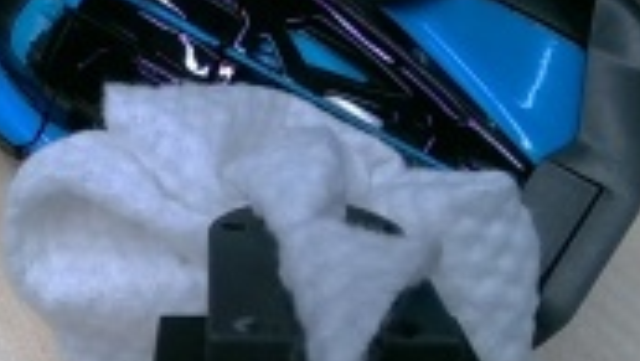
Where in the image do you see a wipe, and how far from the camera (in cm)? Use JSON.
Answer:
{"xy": [176, 213], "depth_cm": 9.6}

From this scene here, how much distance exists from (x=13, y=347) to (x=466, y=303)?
85mm

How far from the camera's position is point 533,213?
0.341 ft

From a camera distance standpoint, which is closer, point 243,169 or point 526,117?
point 243,169

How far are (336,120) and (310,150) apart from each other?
0.017 metres

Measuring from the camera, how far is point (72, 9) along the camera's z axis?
14.5cm

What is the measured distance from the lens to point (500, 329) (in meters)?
0.098

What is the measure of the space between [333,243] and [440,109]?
0.041m

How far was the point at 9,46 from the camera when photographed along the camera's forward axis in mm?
146

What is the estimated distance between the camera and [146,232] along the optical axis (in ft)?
0.313

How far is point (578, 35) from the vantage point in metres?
0.134

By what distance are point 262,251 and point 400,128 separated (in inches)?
1.79

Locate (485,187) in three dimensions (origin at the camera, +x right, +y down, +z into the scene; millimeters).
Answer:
(20, 1, 102)

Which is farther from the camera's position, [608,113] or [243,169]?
[608,113]

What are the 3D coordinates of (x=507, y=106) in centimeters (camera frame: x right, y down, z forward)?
(2.9, -1.2, 13.2)

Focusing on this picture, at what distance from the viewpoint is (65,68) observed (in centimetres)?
14.4

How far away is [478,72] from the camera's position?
13.4cm
